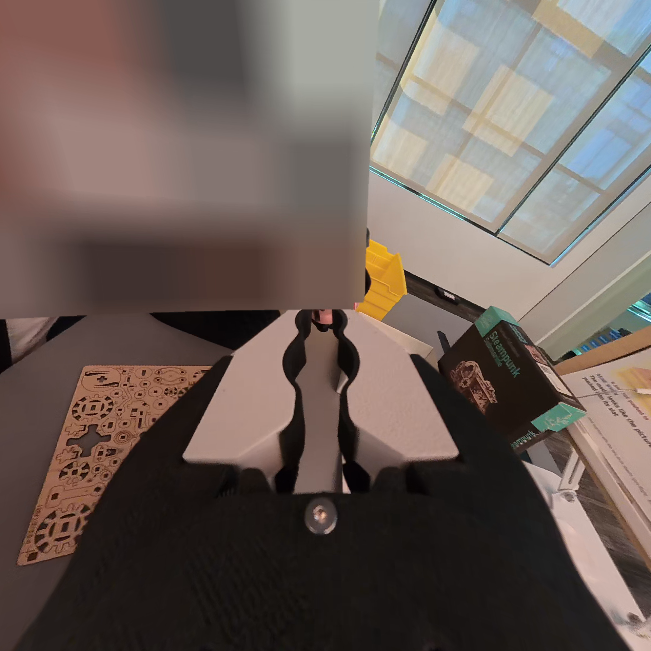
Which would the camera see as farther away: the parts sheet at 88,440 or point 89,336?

point 89,336

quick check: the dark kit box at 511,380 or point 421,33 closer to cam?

the dark kit box at 511,380

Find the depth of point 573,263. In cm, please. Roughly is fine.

285 cm

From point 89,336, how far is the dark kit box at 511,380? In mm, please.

513 mm

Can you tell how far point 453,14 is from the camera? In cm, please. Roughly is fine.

198 cm

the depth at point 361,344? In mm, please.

100 mm

